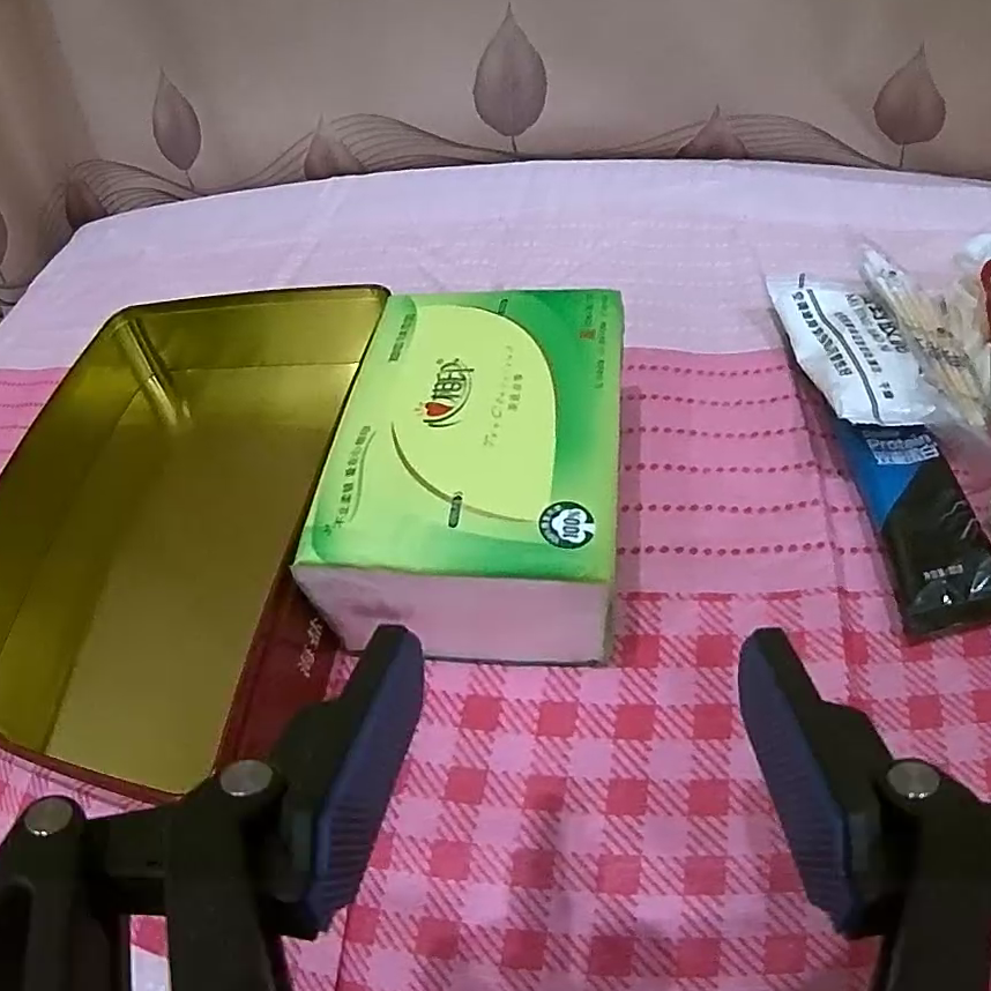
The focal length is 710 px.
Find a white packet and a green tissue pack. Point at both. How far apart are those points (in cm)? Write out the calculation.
White packet: at (843, 342), depth ≈ 29.5 cm
Green tissue pack: at (464, 498), depth ≈ 20.5 cm
Gap across the image ≈ 16.1 cm
Depth gap = 29.5 − 20.5 = 9.0 cm
Distance = √(gap across the image² + depth gap²) = √(16.1² + 9.0²) = 18.4 cm
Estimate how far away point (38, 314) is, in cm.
43.5
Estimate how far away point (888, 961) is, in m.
0.049
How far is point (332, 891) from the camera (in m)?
0.068
